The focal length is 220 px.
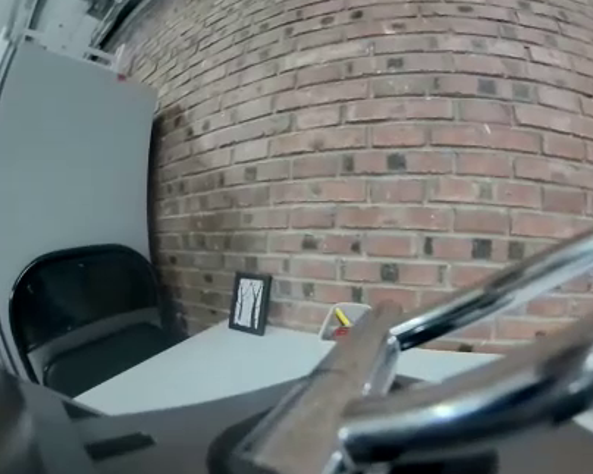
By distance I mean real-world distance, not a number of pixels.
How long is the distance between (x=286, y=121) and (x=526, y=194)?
55.8 cm

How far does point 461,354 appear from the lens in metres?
0.338

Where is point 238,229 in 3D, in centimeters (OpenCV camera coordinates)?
(-15.8, -2.1, 61.8)

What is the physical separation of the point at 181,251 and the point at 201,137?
1.212 feet

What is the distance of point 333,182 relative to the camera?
482mm

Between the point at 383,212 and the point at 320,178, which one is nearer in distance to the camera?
the point at 383,212

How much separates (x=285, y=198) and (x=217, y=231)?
24.2 centimetres

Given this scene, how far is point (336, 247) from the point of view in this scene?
486 mm

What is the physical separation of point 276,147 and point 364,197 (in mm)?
254

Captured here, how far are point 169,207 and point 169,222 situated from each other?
0.050 m

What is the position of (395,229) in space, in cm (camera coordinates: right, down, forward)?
(20.0, -1.8, 42.3)

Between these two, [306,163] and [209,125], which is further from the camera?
[209,125]

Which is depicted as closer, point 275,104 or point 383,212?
point 383,212

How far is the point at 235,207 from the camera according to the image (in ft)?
2.028

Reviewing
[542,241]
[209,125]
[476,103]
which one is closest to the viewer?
[542,241]

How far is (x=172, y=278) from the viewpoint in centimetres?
79.1

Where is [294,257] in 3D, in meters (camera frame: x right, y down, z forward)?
(-0.006, 0.049, 0.539)

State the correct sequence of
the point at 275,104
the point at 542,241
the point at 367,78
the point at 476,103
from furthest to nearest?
1. the point at 275,104
2. the point at 367,78
3. the point at 476,103
4. the point at 542,241

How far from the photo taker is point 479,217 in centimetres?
33.9

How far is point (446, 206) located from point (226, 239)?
0.562m

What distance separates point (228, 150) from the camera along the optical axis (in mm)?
623

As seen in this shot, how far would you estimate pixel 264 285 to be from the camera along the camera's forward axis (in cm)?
56.3

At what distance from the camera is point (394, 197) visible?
0.421m
